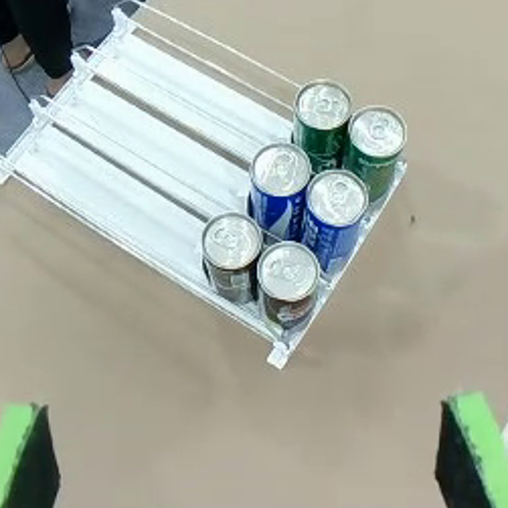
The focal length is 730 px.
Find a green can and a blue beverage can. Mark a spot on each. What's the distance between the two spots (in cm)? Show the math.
Green can: at (377, 130), depth ≈ 62.9 cm
Blue beverage can: at (282, 171), depth ≈ 61.5 cm
Offset in the image plane ≈ 9.1 cm
Depth offset = 62.9 − 61.5 = 1.4 cm
Distance = √(offset in the image plane² + depth offset²) = √(9.1² + 1.4²) = 9.2 cm
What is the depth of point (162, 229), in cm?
74.0
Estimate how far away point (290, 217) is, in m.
0.652
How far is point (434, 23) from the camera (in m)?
0.850
